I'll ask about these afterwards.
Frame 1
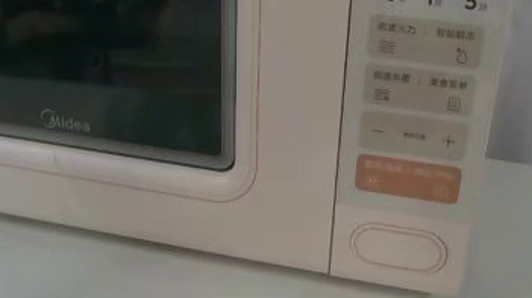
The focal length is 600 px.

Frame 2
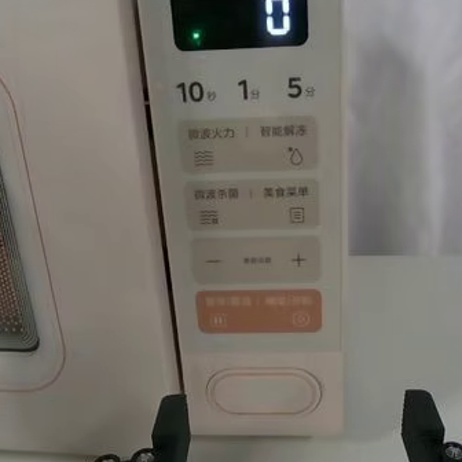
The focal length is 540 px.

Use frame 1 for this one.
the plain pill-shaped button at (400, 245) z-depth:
35.6 centimeters
